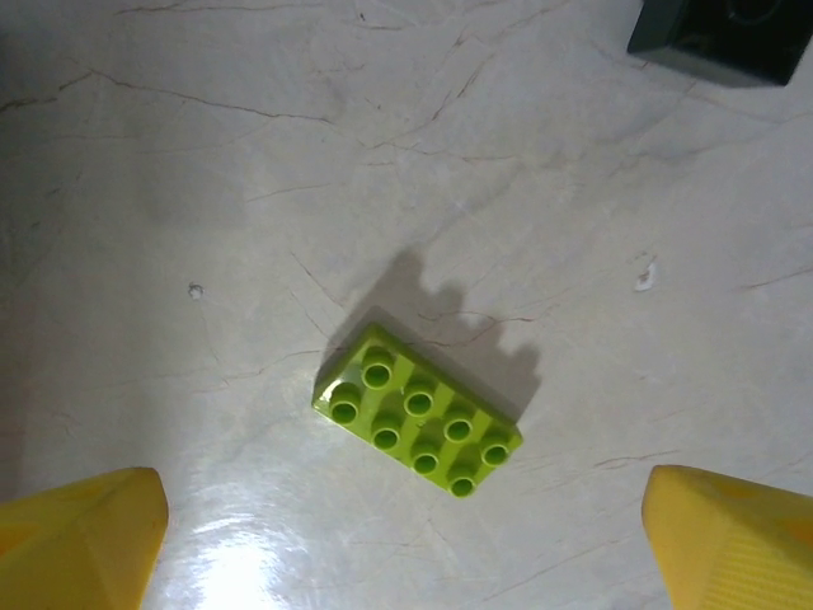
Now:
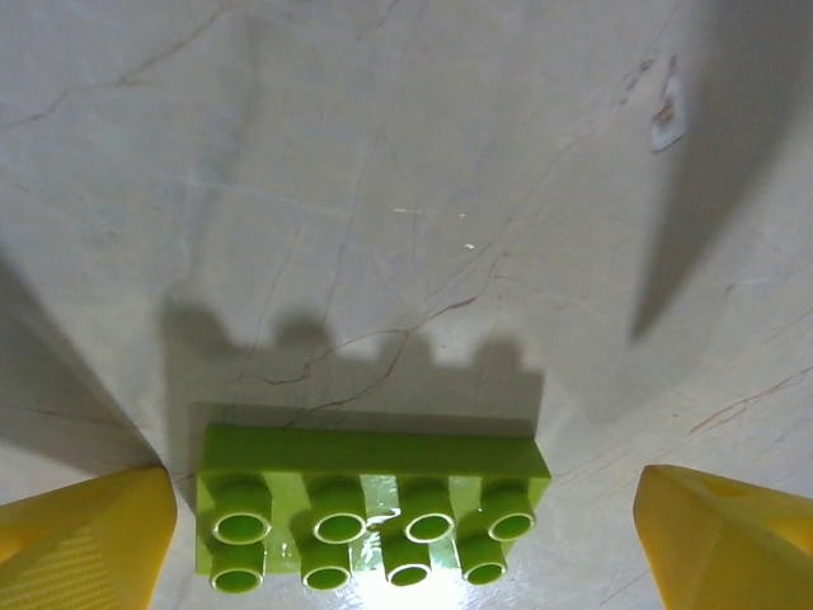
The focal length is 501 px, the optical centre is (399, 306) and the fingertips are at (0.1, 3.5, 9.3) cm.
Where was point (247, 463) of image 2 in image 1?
[391, 347]
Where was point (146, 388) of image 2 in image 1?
[362, 285]
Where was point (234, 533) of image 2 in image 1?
[370, 379]
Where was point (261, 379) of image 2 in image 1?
[416, 310]
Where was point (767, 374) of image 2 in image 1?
[644, 445]
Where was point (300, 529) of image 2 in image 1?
[385, 404]
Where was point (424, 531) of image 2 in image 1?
[453, 433]
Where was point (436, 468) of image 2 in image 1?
[473, 400]
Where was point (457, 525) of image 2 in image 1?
[463, 446]
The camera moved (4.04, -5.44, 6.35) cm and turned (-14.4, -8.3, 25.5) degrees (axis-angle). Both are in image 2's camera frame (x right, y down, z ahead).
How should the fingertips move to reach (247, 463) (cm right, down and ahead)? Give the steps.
Same point in image 1: (391, 347)
Lens distortion: small
Without the rotation = (391, 347) rotated by (14.4, 8.3, -25.5) degrees = (453, 207)
Disparity in y = 207 - 463 = -256 px
Pixels from centre = 207 - 306 = -99 px
Depth = (focal length * move down - pixels from centre * move ahead) / disparity = (501 * (-5.44) - (-99) * 6.35) / (-256) = (-2725.44 - (-628.65)) / (-256) = -2096.79 / (-256) = 8.2 cm
Right of the camera = (x - centre x) * depth / focal length = (247 - 399) * 8.2 / 501 = -2.5 cm
Down from the camera = (y - centre y) * depth / focal length = (463 - 306) * 8.2 / 501 = 2.6 cm
Offset = (right, down, depth) - fingertips = (-2.5, 2.6, 8.2) - (0.1, 3.5, 9.3) = (-2.6, -0.9, -1.1) cm
Between the fingers? maybe
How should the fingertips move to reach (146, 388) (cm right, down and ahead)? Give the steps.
Same point in image 1: (362, 285)
Lens distortion: small
Without the rotation = (362, 285) rotated by (14.4, 8.3, -25.5) degrees = (398, 162)
Disparity in x = 398 - 146 = 252 px
Pixels from centre = 398 - 399 = -1 px
Depth = (focal length * move right - pixels from centre * move ahead) / disparity = (501 * 4.04 - (-1) * 6.35) / 252 = (2024.04 - (-6.35)) / 252 = 2030.39 / 252 = 8.1 cm
Right of the camera = (x - centre x) * depth / focal length = (146 - 399) * 8.1 / 501 = -4.1 cm
Down from the camera = (y - centre y) * depth / focal length = (388 - 306) * 8.1 / 501 = 1.3 cm
Offset = (right, down, depth) - fingertips = (-4.1, 1.3, 8.1) - (0.1, 3.5, 9.3) = (-4.2, -2.2, -1.2) cm
Between the fingers? no
